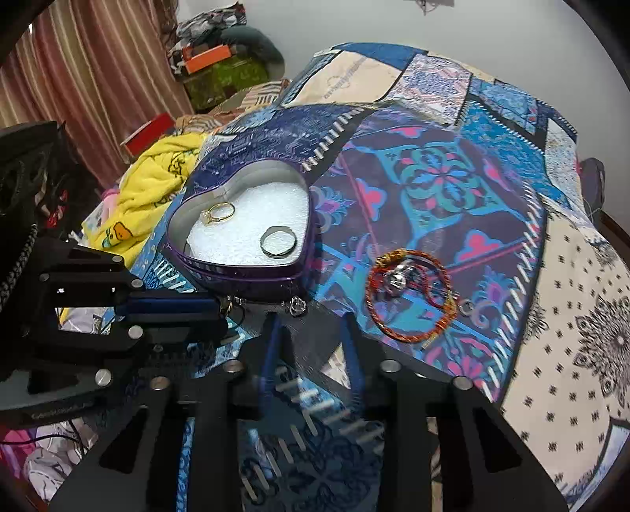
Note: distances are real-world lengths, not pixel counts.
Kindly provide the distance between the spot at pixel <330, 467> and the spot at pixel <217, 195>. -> 7.2 inches
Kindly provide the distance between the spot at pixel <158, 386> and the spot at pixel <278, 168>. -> 6.2 inches
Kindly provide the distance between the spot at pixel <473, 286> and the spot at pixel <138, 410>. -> 7.3 inches
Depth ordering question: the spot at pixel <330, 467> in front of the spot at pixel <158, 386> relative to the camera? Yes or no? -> no
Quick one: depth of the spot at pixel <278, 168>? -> 6.7 inches
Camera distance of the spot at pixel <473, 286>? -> 5.3 inches
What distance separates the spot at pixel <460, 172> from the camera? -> 6.5 inches
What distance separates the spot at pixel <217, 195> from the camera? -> 6.4 inches
